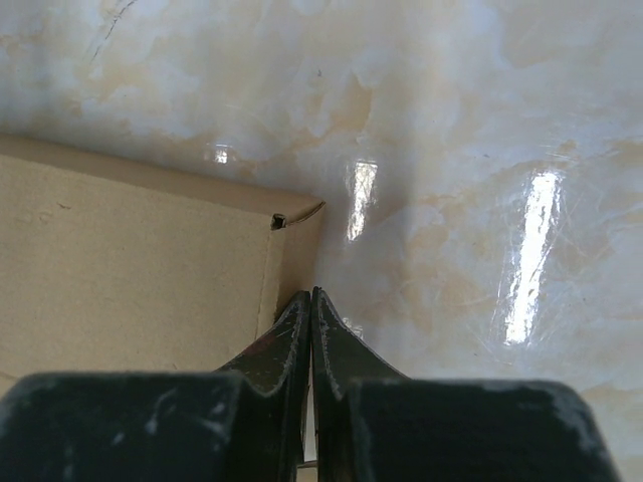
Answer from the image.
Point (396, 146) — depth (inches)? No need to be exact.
~6 in.
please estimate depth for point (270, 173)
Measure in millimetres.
~168 mm.
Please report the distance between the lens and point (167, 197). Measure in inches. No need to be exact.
~5 in.
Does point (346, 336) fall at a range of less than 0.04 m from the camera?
No.
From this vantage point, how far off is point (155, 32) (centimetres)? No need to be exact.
~17 cm.
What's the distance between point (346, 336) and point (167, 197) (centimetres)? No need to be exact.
~7 cm.
